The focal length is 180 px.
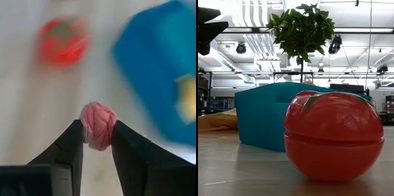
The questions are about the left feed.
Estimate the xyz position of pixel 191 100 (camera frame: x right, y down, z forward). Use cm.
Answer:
(13.5, 0.3, 26.8)

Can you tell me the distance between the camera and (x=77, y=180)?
76mm

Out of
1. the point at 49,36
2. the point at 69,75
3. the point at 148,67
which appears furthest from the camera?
the point at 148,67

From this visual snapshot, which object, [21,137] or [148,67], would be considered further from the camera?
[148,67]

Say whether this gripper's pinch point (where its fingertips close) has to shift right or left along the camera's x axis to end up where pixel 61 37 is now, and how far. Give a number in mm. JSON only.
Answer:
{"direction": "left", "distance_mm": 40}

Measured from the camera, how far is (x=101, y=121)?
10.3cm

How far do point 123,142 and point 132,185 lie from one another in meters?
0.018

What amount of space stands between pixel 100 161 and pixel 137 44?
187 mm

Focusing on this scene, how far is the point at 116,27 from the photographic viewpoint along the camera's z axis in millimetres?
281

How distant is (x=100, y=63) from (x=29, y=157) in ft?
0.499

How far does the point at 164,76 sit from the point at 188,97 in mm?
49

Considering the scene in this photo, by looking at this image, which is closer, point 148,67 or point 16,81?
point 16,81

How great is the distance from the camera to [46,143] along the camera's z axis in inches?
7.74

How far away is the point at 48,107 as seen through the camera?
0.678 feet

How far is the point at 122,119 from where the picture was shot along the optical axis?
0.245 meters

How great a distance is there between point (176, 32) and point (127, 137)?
26.5cm

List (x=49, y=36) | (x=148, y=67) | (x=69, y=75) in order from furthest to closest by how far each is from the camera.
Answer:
1. (x=148, y=67)
2. (x=69, y=75)
3. (x=49, y=36)

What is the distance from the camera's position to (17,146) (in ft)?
0.601

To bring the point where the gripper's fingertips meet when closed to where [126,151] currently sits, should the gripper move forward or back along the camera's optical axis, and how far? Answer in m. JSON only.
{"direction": "back", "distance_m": 0.031}

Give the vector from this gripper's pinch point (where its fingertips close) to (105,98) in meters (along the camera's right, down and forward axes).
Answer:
(0.008, -0.018, 0.133)

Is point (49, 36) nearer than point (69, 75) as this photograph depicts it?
Yes

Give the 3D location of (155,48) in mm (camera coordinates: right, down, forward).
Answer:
(95, -82, 304)

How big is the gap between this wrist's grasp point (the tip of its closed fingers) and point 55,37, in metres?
0.119

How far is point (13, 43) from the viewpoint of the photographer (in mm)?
207

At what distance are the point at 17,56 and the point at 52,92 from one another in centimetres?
6.0

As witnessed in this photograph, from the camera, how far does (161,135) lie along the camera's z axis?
26.0 cm

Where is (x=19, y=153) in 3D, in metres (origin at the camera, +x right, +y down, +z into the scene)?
(-0.084, 0.059, 0.182)
